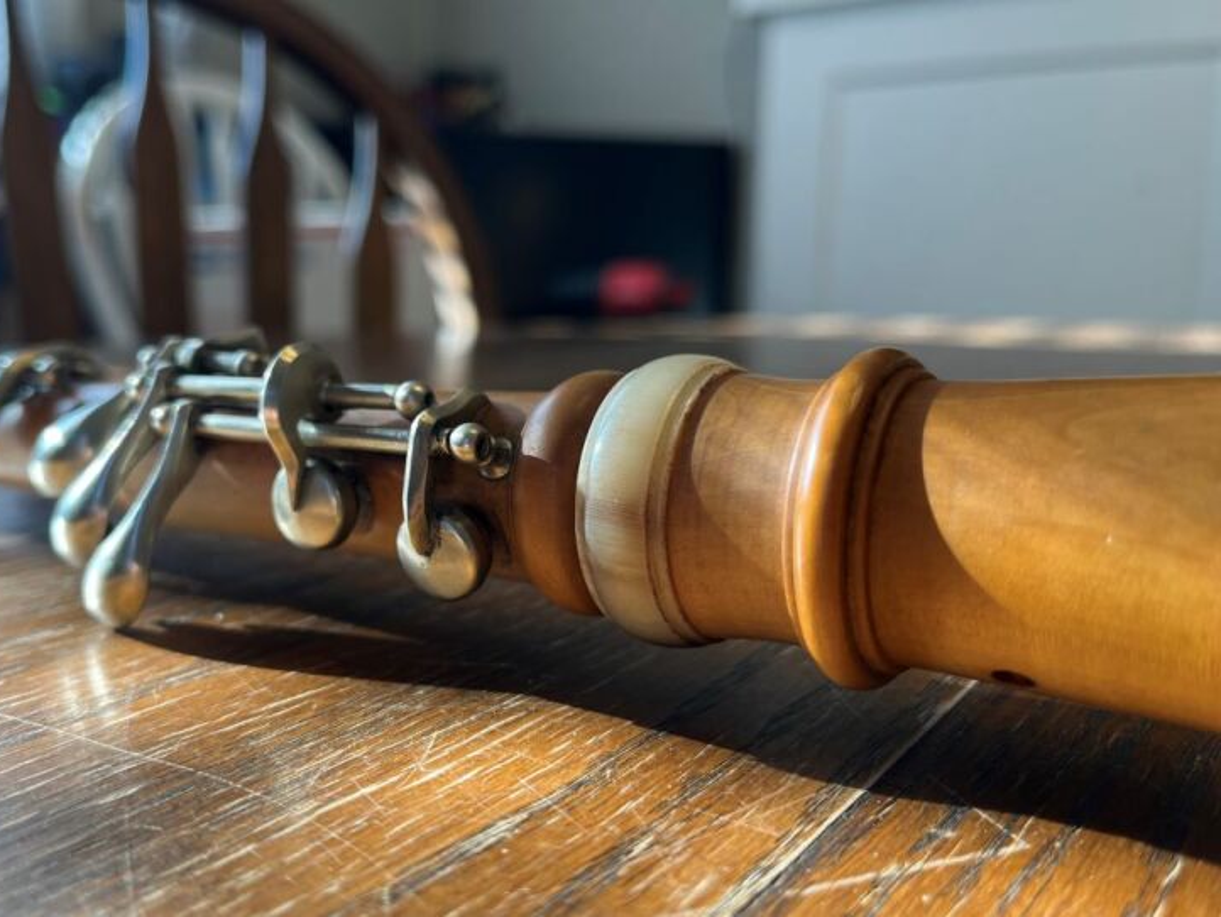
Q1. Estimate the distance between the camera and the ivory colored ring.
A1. 29.8 cm

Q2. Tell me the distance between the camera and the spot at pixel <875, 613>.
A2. 29.3 cm

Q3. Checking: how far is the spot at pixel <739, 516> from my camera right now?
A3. 29.6 cm

